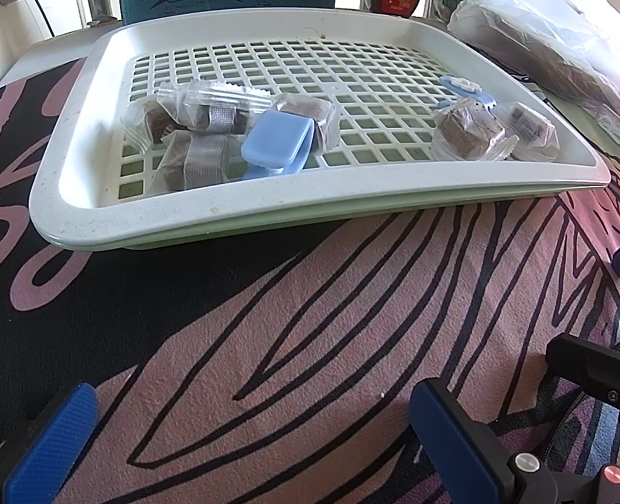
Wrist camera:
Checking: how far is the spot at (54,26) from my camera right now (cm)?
Roughly 45.4 cm.

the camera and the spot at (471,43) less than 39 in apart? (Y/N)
Y.

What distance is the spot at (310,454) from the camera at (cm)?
Roughly 9.9 cm.

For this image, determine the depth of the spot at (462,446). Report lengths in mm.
Roughly 75 mm.

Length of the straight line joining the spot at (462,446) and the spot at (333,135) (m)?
Roughly 0.145 m.

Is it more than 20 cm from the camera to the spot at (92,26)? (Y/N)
Y.

